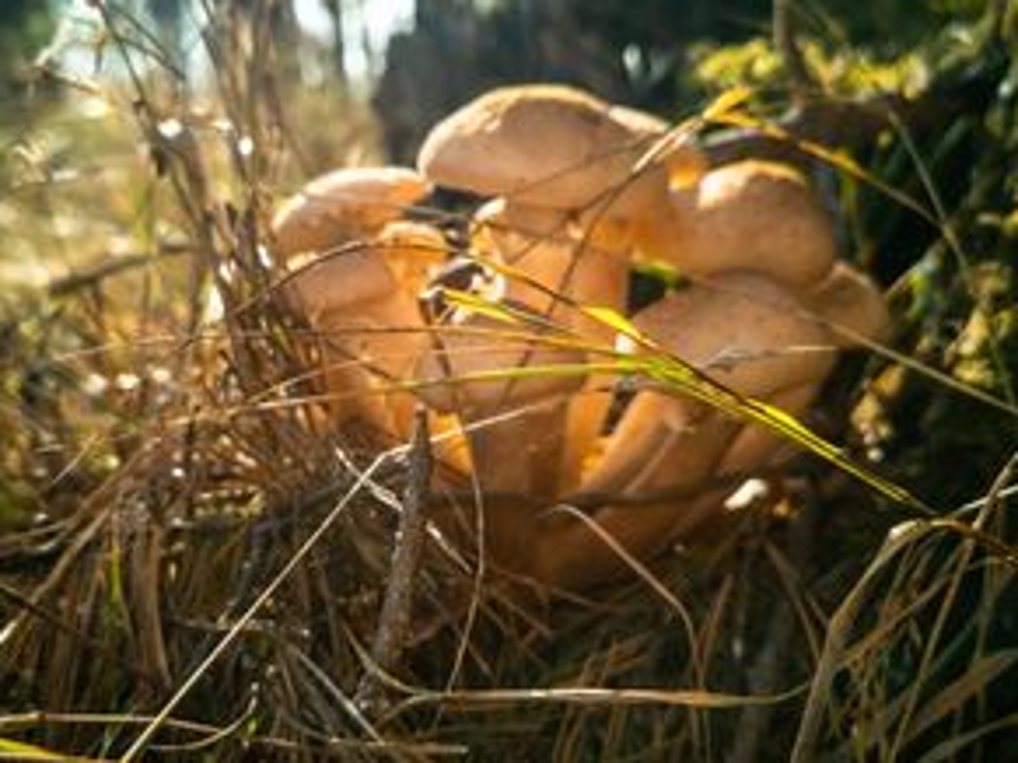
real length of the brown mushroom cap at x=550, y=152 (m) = 0.047
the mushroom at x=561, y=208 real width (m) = 0.045
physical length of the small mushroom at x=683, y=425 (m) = 0.077
